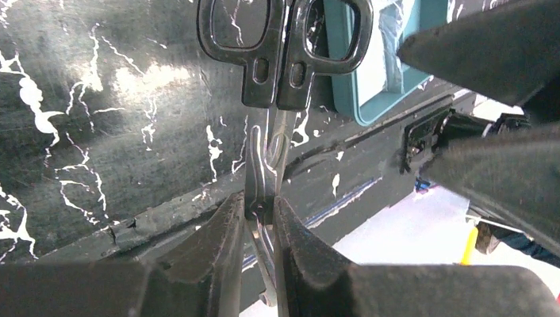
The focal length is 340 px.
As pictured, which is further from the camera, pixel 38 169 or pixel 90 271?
pixel 38 169

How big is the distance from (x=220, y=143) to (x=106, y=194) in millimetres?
84

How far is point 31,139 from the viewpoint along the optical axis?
16.5 cm

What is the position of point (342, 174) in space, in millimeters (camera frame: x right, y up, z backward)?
(68, -18, -380)

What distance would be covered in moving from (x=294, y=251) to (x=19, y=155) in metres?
0.159

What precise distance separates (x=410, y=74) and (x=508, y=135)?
287mm

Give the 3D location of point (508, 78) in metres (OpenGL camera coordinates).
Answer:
(0.110, 0.038, -0.169)

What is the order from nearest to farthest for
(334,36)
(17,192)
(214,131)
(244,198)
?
(244,198), (17,192), (214,131), (334,36)

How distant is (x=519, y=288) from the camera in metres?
0.034

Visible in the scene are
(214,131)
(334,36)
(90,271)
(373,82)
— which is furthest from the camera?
(373,82)

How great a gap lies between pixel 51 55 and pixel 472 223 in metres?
0.895

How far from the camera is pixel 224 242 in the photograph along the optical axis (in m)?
0.089

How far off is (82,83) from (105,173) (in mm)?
53

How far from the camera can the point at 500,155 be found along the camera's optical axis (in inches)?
4.21

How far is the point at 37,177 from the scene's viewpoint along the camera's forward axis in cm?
17.3

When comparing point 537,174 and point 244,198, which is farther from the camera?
point 244,198

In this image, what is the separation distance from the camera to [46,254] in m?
0.189

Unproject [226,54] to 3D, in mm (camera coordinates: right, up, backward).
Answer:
(-19, 37, -120)

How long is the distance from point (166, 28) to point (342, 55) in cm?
14.5

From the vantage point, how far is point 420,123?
0.454m

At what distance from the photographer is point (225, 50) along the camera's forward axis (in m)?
0.119

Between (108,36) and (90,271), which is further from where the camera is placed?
(108,36)

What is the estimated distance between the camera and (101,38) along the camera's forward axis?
17.3cm
